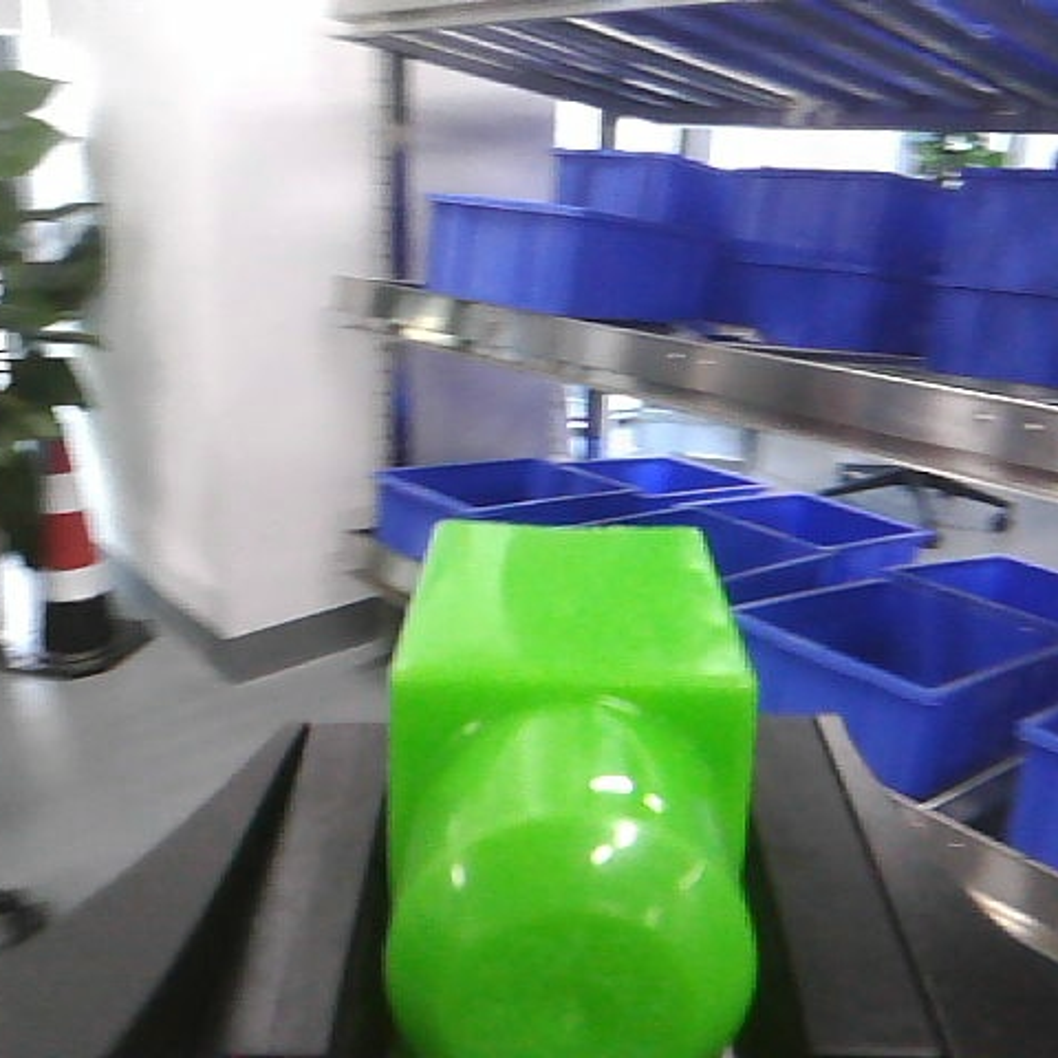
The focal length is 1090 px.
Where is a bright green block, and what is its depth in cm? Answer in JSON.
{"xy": [574, 695], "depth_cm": 8.8}
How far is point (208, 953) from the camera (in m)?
0.080
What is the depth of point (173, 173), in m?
2.346
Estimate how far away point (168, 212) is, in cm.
238.4
